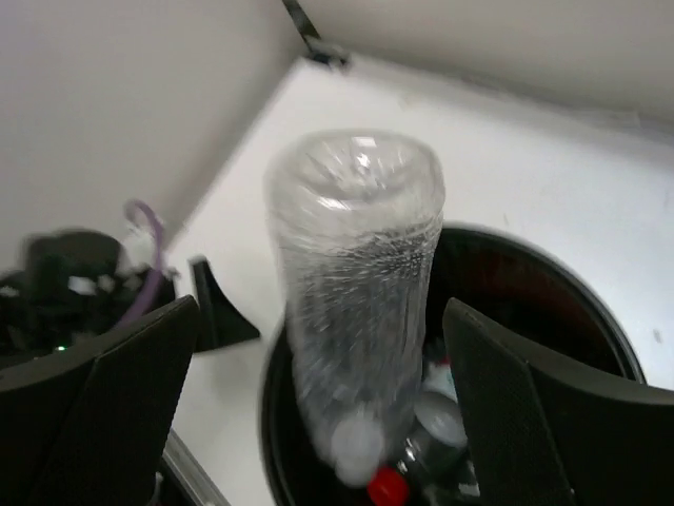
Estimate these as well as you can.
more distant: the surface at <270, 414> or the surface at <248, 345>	surface at <248, 345>
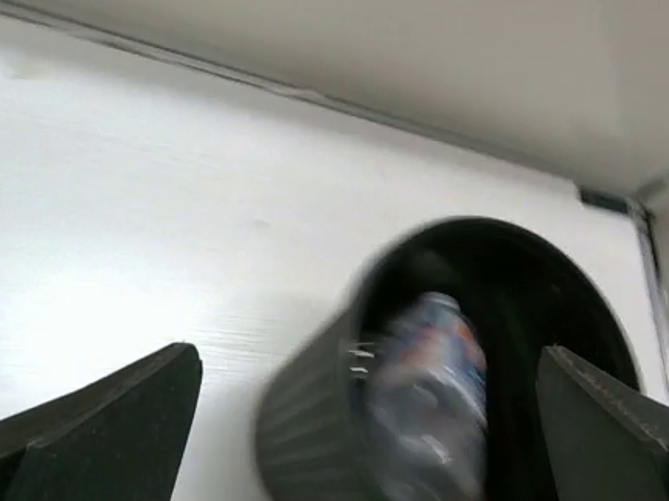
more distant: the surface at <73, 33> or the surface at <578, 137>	surface at <578, 137>
